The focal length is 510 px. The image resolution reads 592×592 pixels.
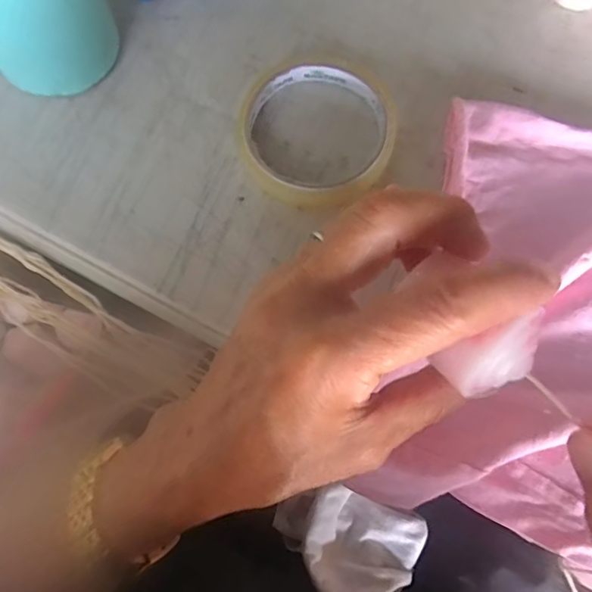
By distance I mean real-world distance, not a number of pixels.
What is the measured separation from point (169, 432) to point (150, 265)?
4.25 inches

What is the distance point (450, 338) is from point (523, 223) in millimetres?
158

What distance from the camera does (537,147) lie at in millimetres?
288

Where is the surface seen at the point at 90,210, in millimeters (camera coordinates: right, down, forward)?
(-113, -47, 281)

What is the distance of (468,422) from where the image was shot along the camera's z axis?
23.5cm

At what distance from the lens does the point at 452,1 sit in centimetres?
32.3

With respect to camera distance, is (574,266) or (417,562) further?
(417,562)

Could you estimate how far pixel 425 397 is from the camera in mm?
178

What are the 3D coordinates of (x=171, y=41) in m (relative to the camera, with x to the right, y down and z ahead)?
(-0.076, -0.155, 0.312)

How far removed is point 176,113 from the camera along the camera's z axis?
0.30m

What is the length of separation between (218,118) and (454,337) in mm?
211

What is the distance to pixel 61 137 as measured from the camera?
0.29m

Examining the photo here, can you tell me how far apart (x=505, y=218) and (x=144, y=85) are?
0.22 meters

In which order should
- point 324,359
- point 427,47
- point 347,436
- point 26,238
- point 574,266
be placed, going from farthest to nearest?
point 427,47
point 26,238
point 574,266
point 347,436
point 324,359

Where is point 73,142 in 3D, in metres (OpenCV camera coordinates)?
(-0.126, -0.087, 0.290)

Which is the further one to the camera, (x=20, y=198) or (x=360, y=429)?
(x=20, y=198)

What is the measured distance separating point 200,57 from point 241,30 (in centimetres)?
3.1

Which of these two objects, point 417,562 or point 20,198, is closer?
point 20,198

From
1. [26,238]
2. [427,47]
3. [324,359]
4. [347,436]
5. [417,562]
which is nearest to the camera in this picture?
[324,359]

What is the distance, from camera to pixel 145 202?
0.931 ft

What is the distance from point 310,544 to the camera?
34.9cm

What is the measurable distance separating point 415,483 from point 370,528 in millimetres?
161

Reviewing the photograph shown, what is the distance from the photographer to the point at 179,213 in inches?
11.12
